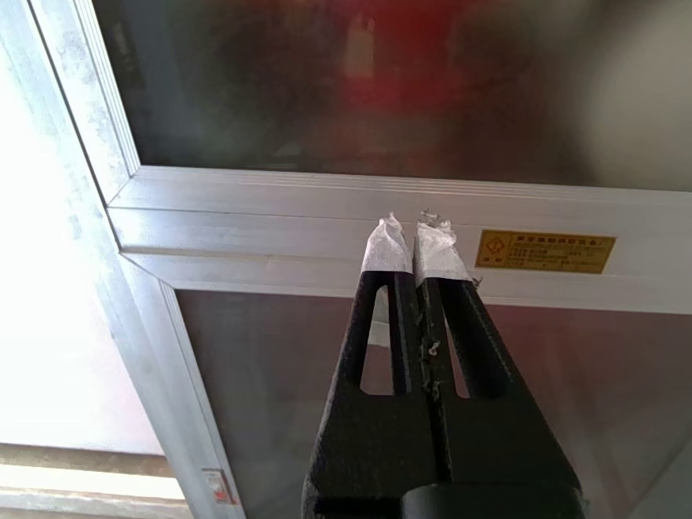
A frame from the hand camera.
Give an estimate of the overall length of the small orange label. Tell me briefly. Around 91 mm long.
Depth reading at the silver crossbar? Tell me briefly. The depth is 335 mm.
Work out how far the small orange label is from the camera's viewpoint. Tell me briefly. 348 mm from the camera.
